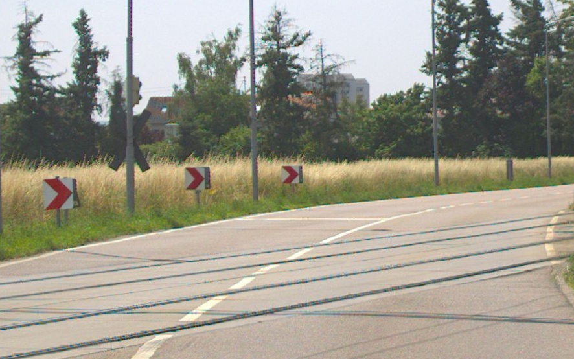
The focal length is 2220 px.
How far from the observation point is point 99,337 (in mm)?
16587

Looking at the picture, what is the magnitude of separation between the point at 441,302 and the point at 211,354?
485 cm

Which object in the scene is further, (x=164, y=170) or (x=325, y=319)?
(x=164, y=170)

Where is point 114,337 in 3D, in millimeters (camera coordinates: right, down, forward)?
(-1283, 1166, 16598)

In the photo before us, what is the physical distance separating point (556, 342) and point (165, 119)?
28.0 m

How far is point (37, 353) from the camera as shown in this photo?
50.2 feet

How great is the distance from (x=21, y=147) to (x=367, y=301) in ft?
46.5

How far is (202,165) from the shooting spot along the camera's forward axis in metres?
49.7

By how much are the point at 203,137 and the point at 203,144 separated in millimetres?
166

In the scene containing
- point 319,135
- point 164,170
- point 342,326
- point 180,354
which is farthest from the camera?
point 319,135

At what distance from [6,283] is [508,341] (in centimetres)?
891

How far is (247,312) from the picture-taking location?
18937 millimetres

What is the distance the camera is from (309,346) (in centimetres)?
1563

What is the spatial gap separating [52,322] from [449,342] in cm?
379

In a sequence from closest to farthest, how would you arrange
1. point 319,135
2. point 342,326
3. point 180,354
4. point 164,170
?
1. point 180,354
2. point 342,326
3. point 164,170
4. point 319,135

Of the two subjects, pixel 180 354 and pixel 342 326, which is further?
pixel 342 326

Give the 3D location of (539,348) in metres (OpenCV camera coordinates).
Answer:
(1.77, 1.18, 15.54)

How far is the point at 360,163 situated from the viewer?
244ft

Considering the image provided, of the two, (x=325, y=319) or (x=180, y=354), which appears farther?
(x=325, y=319)

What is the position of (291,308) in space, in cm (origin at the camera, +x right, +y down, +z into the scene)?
(4, 113, 1953)

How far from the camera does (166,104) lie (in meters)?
43.6

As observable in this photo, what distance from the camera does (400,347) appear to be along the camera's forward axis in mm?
15587

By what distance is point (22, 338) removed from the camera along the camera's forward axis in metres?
16.6
